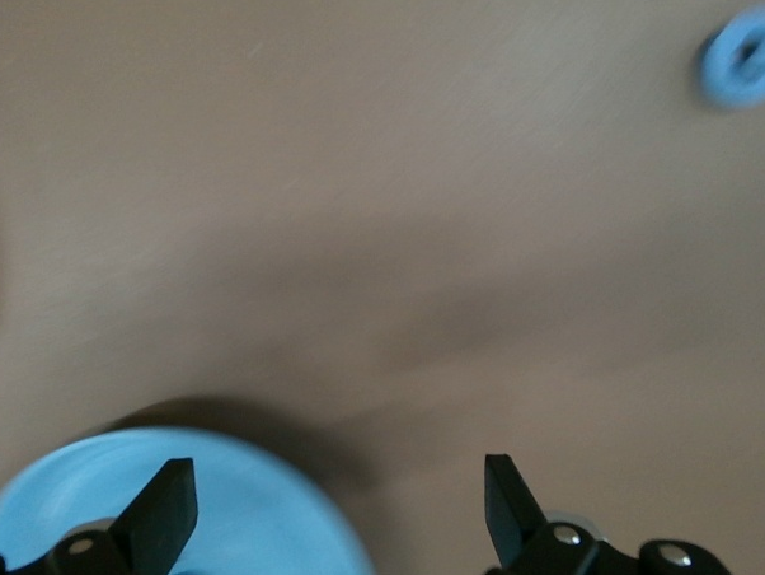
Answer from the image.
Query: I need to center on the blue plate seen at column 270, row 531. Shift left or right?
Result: left
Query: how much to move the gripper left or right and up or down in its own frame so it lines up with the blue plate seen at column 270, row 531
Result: 4.0 cm left, then 7.1 cm down
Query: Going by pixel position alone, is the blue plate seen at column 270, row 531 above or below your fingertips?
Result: below
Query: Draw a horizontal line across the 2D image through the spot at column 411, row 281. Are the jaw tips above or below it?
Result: below
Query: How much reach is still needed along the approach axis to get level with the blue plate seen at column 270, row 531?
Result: 7.2 cm
